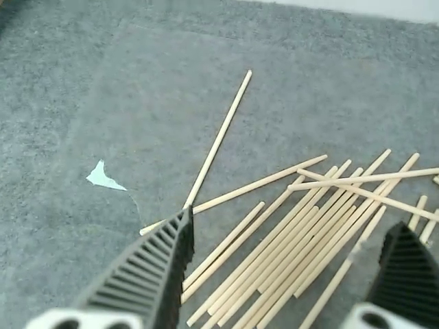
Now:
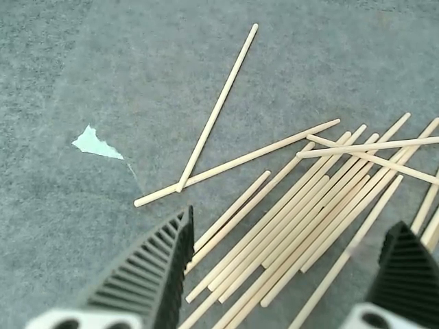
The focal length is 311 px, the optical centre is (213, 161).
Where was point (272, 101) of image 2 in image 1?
[266, 138]
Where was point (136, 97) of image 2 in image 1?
[143, 135]
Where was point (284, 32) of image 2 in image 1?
[275, 77]
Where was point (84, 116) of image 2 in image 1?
[95, 152]
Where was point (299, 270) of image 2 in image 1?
[292, 295]
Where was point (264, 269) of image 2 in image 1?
[260, 294]
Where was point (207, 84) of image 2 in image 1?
[207, 124]
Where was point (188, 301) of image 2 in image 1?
[189, 325]
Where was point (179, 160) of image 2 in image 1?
[181, 192]
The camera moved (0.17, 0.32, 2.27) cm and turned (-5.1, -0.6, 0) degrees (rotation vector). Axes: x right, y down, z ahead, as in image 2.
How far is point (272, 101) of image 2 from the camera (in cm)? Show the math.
Match in image 1: (266, 138)
Lens distortion: small
With the camera's turn undone = (266, 138) rotated by (5.1, 0.6, 0) degrees = (270, 110)
Shift in y = 110 - 101 = 9 px, too small to triangulate
Depth: about 24.2 cm
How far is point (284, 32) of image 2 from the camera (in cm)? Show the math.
Match in image 1: (275, 77)
Lens distortion: small
With the camera's turn undone = (275, 77) rotated by (5.1, 0.6, 0) degrees = (280, 46)
Shift in y = 46 - 32 = 14 px
Pixels from centre = 46 - 161 = -115 px
Depth = (focal length * move down - pixels from centre * move ahead) / shift = (311 * 0.32 - (-115) * 2.27) / 14 = (99.52 - (-261.05)) / 14 = 360.57 / 14 = 25.8 cm
